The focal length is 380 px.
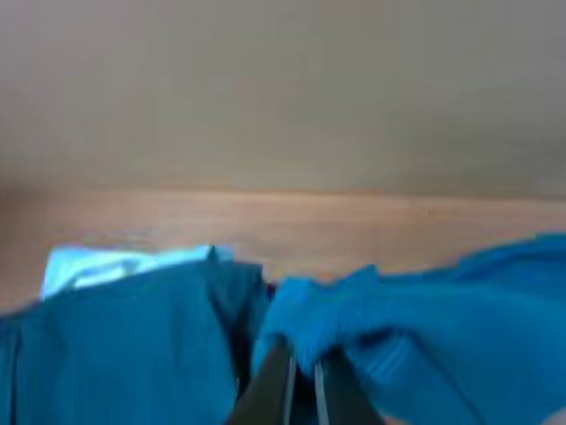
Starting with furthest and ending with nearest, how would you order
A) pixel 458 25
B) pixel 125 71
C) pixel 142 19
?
pixel 125 71
pixel 142 19
pixel 458 25

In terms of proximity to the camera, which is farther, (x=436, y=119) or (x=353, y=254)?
(x=353, y=254)

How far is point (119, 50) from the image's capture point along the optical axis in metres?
0.385

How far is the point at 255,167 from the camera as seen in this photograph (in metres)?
0.535

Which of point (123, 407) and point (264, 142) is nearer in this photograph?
point (123, 407)

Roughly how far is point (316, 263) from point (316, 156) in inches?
5.65

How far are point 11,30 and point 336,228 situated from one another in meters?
0.419

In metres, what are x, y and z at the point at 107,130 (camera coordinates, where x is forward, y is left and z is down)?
(0.490, 0.217, -0.102)

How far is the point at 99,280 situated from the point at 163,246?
0.318 feet

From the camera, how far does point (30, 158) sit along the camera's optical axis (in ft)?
1.822

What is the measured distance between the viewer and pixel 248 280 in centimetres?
42.6

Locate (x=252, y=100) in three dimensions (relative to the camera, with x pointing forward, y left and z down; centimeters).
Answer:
(42.8, 3.3, -12.4)

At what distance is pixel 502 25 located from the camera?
325 mm

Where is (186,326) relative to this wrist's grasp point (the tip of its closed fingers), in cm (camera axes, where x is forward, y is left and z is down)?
(29.1, 10.0, 7.9)

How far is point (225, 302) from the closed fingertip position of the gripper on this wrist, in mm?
322

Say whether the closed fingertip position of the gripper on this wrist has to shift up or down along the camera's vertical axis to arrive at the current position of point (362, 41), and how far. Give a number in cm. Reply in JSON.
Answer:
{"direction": "up", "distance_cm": 19.3}

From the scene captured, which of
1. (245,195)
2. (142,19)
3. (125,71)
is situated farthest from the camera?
(245,195)

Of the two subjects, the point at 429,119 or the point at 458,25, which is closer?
the point at 458,25

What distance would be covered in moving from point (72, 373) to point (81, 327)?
45 millimetres

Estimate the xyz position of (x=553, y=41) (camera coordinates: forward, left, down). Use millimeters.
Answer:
(333, -249, -157)

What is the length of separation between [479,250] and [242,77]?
1.257 feet

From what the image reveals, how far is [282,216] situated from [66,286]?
0.920ft

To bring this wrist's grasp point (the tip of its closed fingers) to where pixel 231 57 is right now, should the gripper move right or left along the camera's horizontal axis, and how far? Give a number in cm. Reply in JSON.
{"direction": "left", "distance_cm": 5.6}

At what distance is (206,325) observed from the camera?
38.3 cm

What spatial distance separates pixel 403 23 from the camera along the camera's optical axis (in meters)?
0.332

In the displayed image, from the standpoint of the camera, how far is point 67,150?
533 mm

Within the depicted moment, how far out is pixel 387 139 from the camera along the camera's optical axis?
1.531 ft
